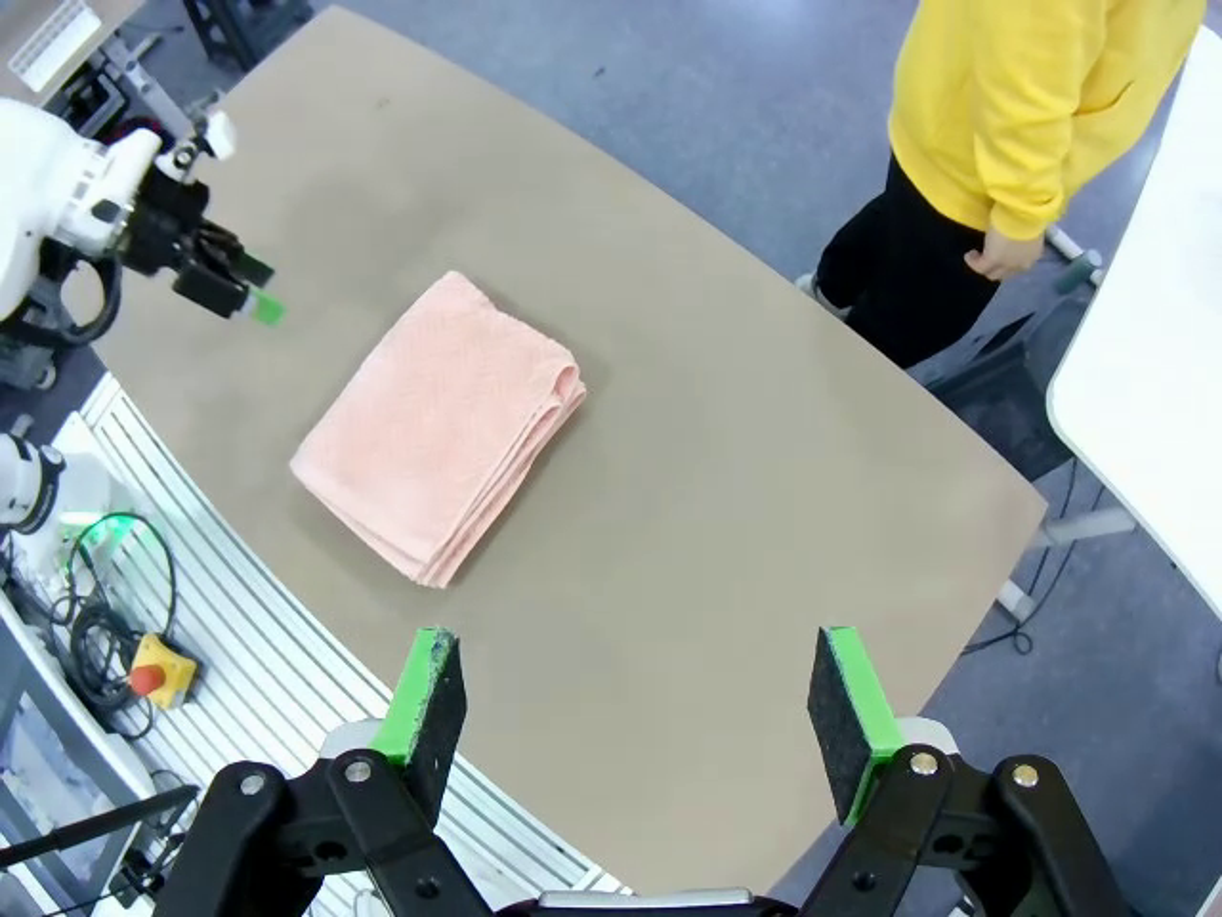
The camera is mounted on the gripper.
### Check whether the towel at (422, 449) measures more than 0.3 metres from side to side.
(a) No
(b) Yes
a

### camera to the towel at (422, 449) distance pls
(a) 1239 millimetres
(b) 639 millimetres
b

